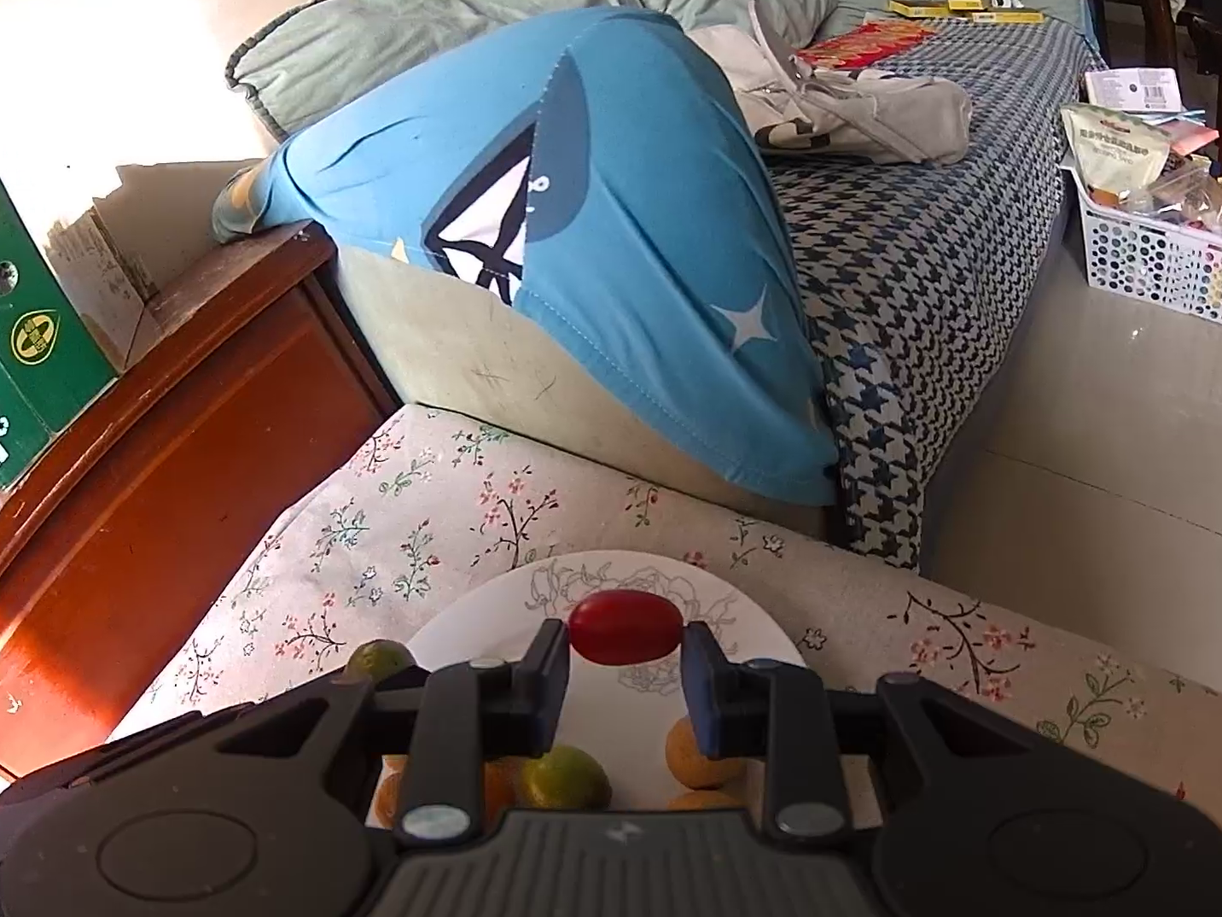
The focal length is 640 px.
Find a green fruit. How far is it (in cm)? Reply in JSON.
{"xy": [567, 777], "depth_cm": 19.6}
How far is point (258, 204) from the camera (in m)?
0.41
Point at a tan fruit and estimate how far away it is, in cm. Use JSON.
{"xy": [680, 762], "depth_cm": 19.0}
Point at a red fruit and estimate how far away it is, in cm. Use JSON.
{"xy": [613, 627], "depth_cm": 13.6}
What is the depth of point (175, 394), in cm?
33.3
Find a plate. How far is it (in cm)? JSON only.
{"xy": [619, 715], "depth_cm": 23.4}
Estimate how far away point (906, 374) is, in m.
0.37
